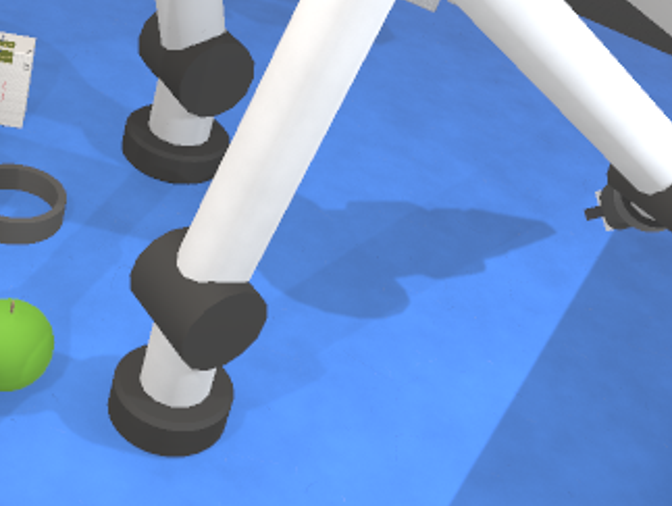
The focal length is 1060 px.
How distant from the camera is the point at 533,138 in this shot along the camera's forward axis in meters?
1.38

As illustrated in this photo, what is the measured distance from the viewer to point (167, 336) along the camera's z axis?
0.73m

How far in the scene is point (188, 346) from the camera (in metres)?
0.72

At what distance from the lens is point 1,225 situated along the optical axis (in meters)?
0.91

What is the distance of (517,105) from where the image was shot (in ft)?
4.75

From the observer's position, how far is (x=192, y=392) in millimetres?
776
